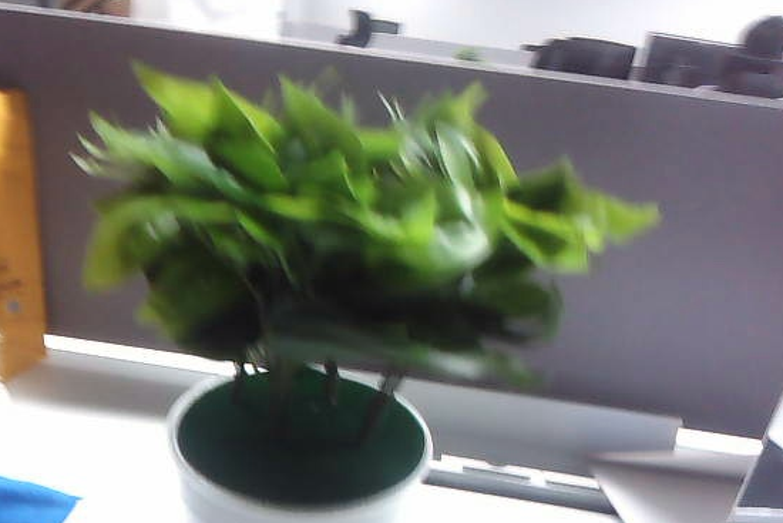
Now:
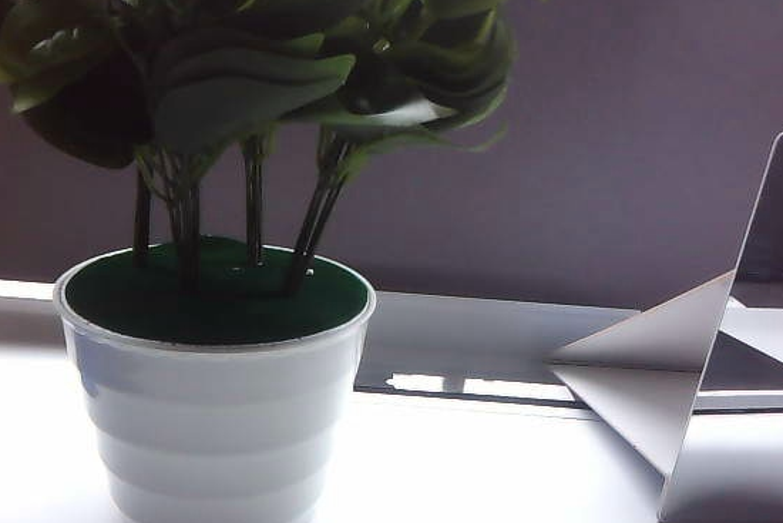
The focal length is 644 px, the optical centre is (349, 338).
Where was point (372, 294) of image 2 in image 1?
[428, 442]
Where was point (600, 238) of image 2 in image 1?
[647, 348]
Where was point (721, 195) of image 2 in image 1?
[769, 319]
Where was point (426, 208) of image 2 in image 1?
hidden
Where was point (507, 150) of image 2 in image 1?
hidden
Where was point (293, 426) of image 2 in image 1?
out of view
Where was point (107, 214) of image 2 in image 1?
hidden
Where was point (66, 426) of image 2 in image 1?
[155, 504]
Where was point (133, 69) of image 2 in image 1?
[251, 297]
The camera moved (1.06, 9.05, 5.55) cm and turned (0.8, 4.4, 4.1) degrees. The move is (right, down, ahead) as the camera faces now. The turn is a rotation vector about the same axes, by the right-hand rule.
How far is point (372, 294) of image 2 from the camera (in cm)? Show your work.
Match in image 1: (428, 442)
Lens distortion: small
With the camera's turn undone = (428, 442) rotated by (-0.8, -4.4, -4.1) degrees = (386, 446)
Shift in y = 446 - 294 = 152 px
Pixels from centre = 446 - 338 = 108 px
Depth = (focal length * move down - pixels from centre * move ahead) / shift = (644 * 9.05 - 108 * 5.55) / 152 = (5828.2 - 599.4) / 152 = 5228.8 / 152 = 34.4 cm
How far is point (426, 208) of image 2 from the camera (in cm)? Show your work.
Match in image 1: hidden, so can't triangulate
Depth by eye ≈ 59.0 cm
